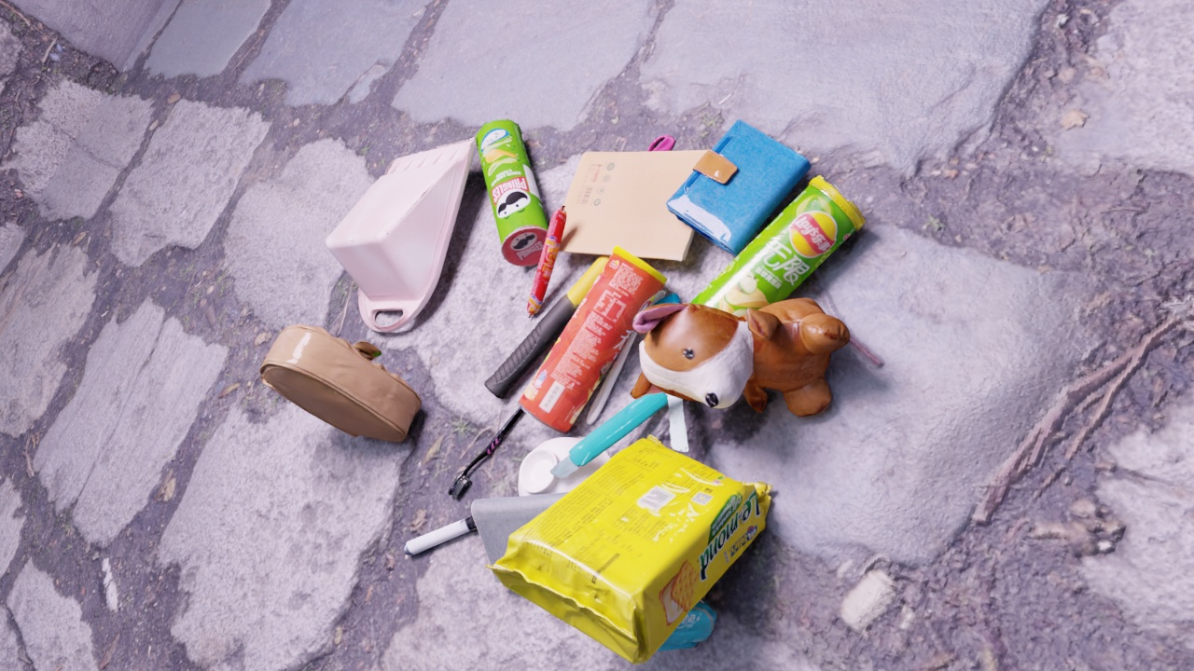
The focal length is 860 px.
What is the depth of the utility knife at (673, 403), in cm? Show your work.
Edges: (669, 293), (678, 451)
Real size across the line of sight ≈ 17.0 cm
Size in the image = √((678 − 669)² + (451 − 293)²) = 158 px
Distance from the camera = focal length × real size / size in the image = 860 × 17.0 / 158 = 92.5 cm
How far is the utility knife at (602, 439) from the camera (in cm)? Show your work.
Edges: (553, 474), (663, 393)
Real size across the line of sight ≈ 14.9 cm
Size in the image = √((663 − 553)² + (474 − 393)²) = 137 px
Distance from the camera = focal length × real size / size in the image = 860 × 14.9 / 137 = 93.5 cm
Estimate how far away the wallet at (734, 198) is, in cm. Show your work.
Edges: (775, 140), (699, 232)
Real size across the line of sight ≈ 13.3 cm
Size in the image = √((775 − 699)² + (232 − 140)²) = 119 px
Distance from the camera = focal length × real size / size in the image = 860 × 13.3 / 119 = 96.1 cm
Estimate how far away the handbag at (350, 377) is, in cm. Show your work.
Edges: (271, 345), (415, 418)
Real size across the line of sight ≈ 20.9 cm
Size in the image = √((415 − 271)² + (418 − 345)²) = 161 px
Distance from the camera = focal length × real size / size in the image = 860 × 20.9 / 161 = 111.6 cm
